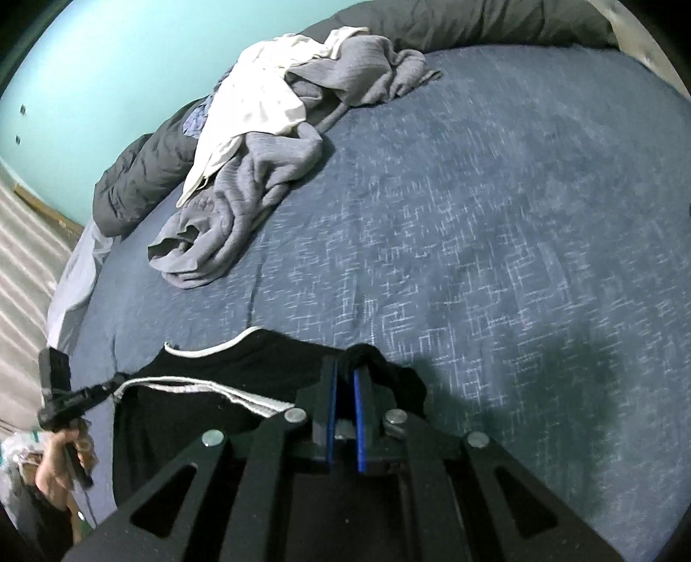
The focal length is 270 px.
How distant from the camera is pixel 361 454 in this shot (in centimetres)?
6.5

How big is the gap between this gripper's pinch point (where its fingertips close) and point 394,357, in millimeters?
51

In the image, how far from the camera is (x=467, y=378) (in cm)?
14.3

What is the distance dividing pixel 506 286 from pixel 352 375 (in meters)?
0.12

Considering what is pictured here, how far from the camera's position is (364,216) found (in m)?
0.24

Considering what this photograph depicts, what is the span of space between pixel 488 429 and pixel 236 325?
0.23 meters

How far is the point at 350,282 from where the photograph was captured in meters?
0.21

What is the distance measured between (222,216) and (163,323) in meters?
0.19

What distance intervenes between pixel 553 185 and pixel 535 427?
0.19 meters

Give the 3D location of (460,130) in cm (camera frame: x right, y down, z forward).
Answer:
(13.1, -18.8, 23.7)

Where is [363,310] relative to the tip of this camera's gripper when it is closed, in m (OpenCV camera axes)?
(0.013, -0.027, 0.066)

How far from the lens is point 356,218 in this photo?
24.2 cm

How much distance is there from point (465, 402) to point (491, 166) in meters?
0.20

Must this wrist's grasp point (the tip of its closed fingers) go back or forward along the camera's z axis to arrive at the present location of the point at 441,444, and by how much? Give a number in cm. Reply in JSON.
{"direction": "back", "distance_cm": 6.1}

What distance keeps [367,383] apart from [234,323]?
0.647ft

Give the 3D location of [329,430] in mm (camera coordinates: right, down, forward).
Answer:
(-5, 40, 73)

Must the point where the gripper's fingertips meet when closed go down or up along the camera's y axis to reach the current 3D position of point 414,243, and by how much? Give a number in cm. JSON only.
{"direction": "up", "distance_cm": 7.8}

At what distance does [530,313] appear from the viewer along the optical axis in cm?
13.8

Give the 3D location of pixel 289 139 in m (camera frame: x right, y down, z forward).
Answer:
(-0.075, -0.212, 0.308)

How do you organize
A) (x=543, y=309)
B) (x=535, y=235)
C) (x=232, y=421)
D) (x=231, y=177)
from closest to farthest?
(x=543, y=309)
(x=535, y=235)
(x=232, y=421)
(x=231, y=177)

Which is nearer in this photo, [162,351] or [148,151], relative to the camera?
[162,351]

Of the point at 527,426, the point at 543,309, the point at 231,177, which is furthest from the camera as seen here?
the point at 231,177

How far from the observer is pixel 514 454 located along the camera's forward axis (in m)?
0.11

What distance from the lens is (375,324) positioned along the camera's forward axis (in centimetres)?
18.6

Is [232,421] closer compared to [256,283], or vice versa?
[232,421]

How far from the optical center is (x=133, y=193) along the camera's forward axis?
59.3 cm

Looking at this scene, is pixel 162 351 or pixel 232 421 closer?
pixel 232 421
